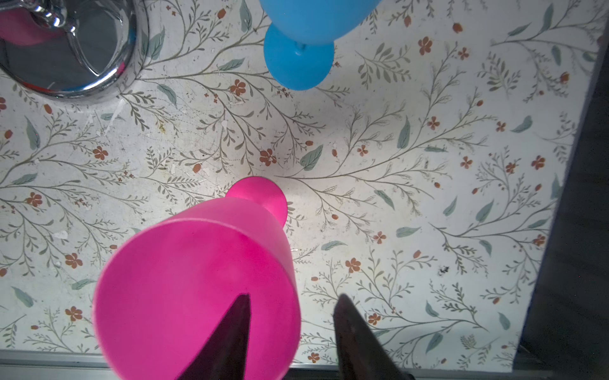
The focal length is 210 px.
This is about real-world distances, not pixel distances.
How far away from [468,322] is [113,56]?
0.510 m

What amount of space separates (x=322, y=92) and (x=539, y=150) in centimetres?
27.6

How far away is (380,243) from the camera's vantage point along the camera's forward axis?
26.7 cm

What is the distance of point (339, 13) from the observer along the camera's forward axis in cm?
10.0

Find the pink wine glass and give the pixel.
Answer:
(197, 279)

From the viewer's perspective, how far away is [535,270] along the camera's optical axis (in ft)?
0.936

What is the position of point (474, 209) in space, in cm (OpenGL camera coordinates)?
(22.6, -2.6, -26.7)

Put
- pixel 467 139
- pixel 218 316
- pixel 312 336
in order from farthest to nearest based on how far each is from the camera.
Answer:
1. pixel 312 336
2. pixel 467 139
3. pixel 218 316

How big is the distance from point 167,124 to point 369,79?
0.739 ft

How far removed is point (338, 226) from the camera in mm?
260

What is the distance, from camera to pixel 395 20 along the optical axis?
0.751 feet

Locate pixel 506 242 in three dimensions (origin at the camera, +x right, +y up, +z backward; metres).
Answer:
(0.275, -0.068, -0.277)

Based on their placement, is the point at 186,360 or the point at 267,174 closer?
the point at 186,360

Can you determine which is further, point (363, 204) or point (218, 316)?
point (363, 204)

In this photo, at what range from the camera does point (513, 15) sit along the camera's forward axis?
23.5 centimetres

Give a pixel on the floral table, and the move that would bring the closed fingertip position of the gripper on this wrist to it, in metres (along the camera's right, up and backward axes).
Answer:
(395, 148), offset (0.117, 0.093, -0.155)

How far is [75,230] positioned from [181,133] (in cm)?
16.0

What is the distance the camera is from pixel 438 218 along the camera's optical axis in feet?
0.874

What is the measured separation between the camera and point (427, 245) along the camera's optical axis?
0.889ft
